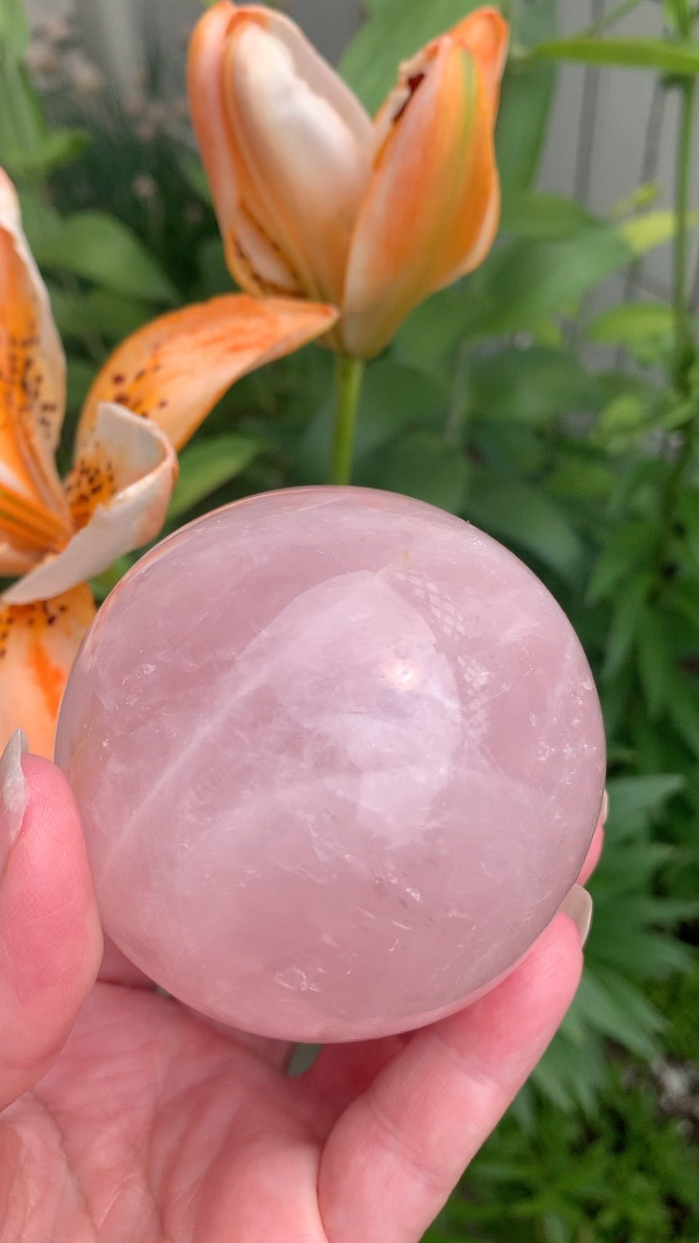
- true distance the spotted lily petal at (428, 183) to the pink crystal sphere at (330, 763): 106 millimeters.
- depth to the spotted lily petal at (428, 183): 229 millimeters.
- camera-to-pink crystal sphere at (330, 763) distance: 185 millimeters.
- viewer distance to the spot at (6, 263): 244 millimeters.
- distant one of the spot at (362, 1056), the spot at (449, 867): The spot at (362, 1056).
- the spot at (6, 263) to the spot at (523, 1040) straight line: 166 millimeters.
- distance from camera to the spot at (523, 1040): 224 millimeters.
